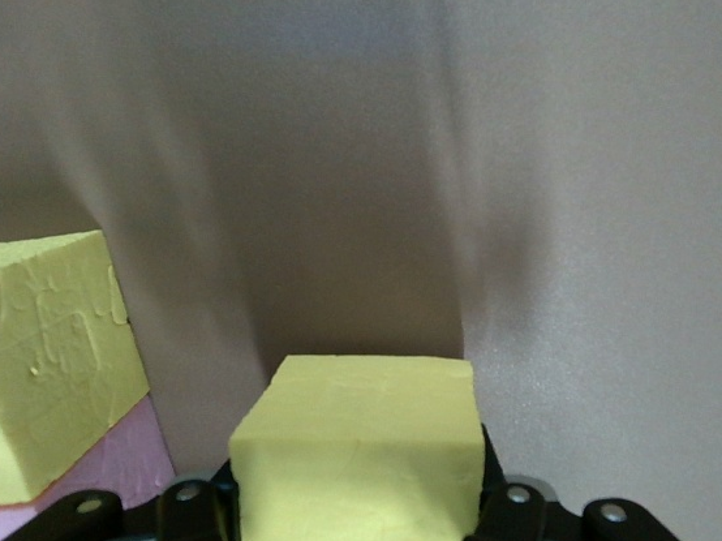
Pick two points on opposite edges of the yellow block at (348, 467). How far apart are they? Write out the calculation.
Actual size ≈ 6.0 cm
Edge pixels: (232, 467), (482, 467)
Size in pixels = 482 - 232 = 250 px
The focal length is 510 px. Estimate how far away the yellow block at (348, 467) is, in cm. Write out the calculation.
Distance = focal length × actual size / size in pixels = 510 × 6.0 / 250 = 12.2 cm
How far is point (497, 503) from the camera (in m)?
0.112
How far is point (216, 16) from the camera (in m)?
0.149
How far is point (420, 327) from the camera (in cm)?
17.5
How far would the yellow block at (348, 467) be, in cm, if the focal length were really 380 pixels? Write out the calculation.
Distance = focal length × actual size / size in pixels = 380 × 6.0 / 250 = 9.1 cm
